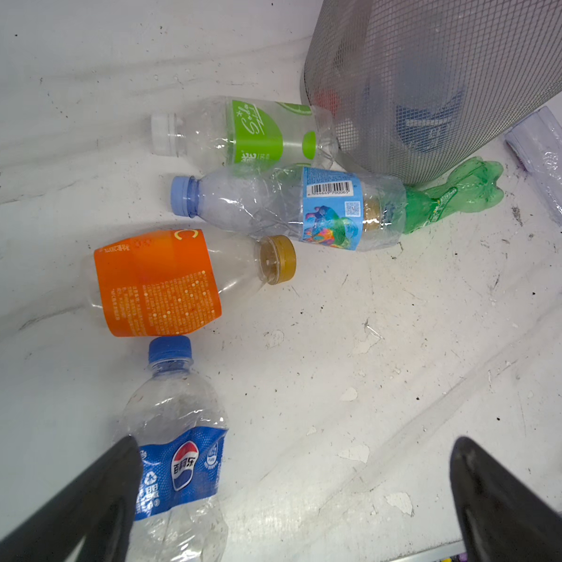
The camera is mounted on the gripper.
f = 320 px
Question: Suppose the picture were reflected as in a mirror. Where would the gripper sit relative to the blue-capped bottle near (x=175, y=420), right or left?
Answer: Left.

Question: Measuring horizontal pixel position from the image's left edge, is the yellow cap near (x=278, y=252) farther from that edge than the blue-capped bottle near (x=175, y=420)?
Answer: Yes.

